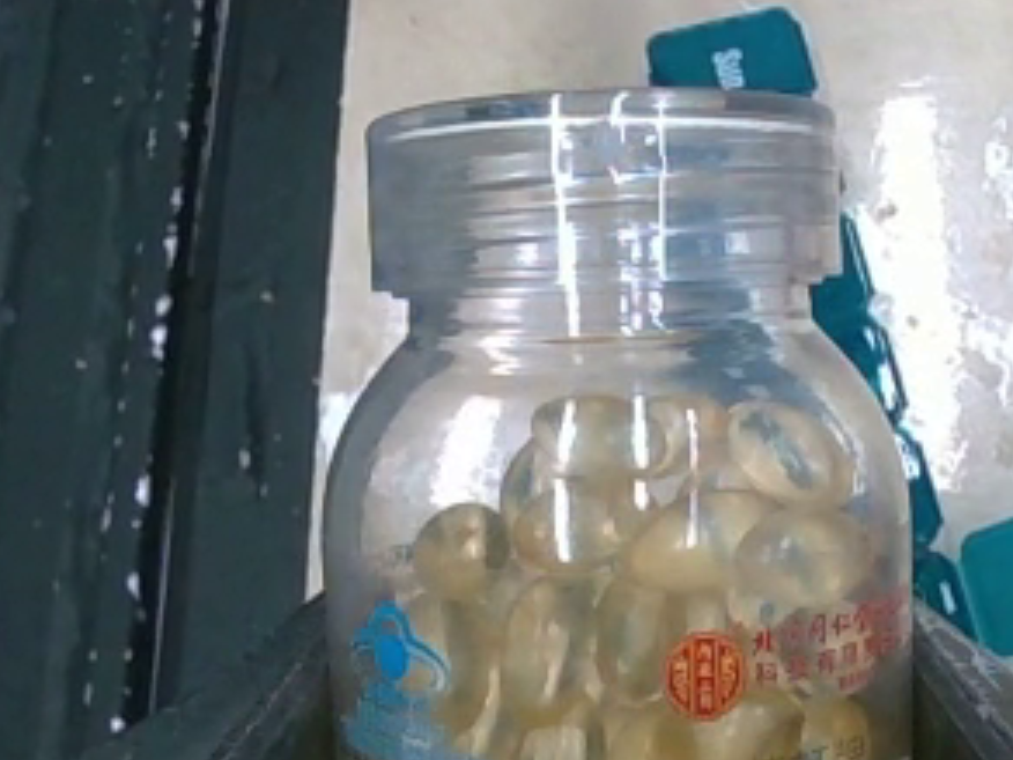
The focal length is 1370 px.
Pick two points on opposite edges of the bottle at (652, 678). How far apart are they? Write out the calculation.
Physical size ≈ 4.6 cm
Opposite edges: (333, 684), (905, 674)
Apparent size = √((905 − 333)² + (684 − 674)²) = 572 px
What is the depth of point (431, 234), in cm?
10.3
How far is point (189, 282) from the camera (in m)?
0.358
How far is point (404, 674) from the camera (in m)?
0.103
